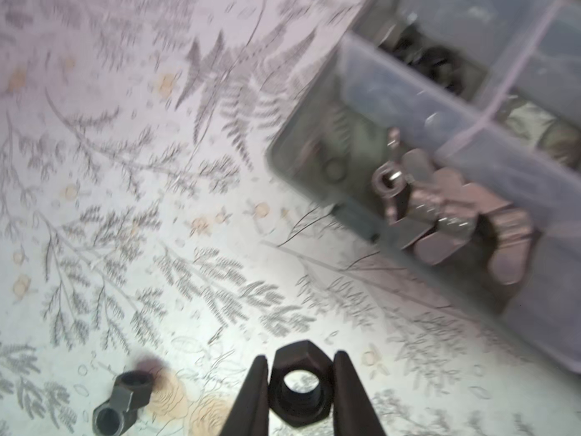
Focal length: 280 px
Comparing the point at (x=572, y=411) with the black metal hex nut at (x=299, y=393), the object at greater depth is the point at (x=572, y=411).
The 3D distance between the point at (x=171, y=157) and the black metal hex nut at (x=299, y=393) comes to 16 centimeters.
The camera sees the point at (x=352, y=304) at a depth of 17 centimeters.
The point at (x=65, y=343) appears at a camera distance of 19 centimeters.
